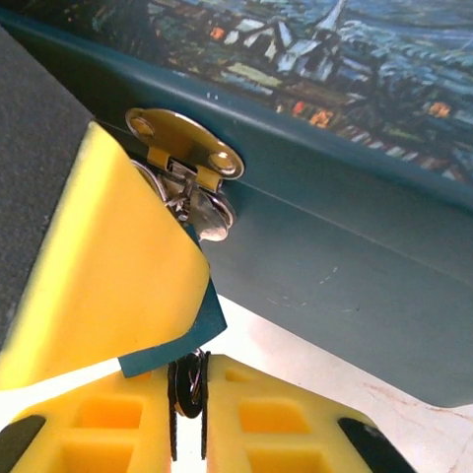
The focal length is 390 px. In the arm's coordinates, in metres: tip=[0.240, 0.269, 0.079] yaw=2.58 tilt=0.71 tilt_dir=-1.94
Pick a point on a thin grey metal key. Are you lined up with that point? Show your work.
Thin grey metal key: pixel (187, 386)
Spot straight below the gripper: (189, 374)
Gap right in the image ≈ 0.001 m
Gap up in the image ≈ -0.001 m
Image right, in the arm's axes = (cos(yaw), sin(yaw)) = (cos(2.58), sin(2.58)) = (-0.846, 0.533)
Image up, in the arm's axes = (-sin(yaw), cos(yaw)) = (-0.533, -0.846)
Move = gap right × image right + gap up × image up = 0.001 × (-0.846, 0.533) + (-0.001) × (-0.533, -0.846) = (0.000, 0.001) m
New position = tip + move = (0.240, 0.269) + (0.000, 0.001) = (0.240, 0.270) m
Length of the move = √(0.000² + 0.001²) = 0.001 m
Lined up (within 0.02 m)? 0.001 < 0.02, so yes
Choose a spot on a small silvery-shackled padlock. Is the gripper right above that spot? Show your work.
Small silvery-shackled padlock: pixel (207, 212)
Spot straight below the gripper: (189, 374)
Gap right in the image ≈ 0.005 m
Gap up in the image ≈ 0.039 m
Image right, in the arm's axes = (cos(yaw), sin(yaw)) = (cos(2.58), sin(2.58)) = (-0.846, 0.533)
Image up, in the arm's axes = (-sin(yaw), cos(yaw)) = (-0.533, -0.846)
Move = gap right × image right + gap up × image up = 0.005 × (-0.846, 0.533) + 0.039 × (-0.533, -0.846) = (-0.025, -0.030) m
New position = tip + move = (0.240, 0.269) + (-0.025, -0.030) = (0.215, 0.239) m
Length of the move = √((-0.025)² + (-0.030)²) = 0.039 m
Lined up (within 0.02 m)? 0.039 ≥ 0.02, so no
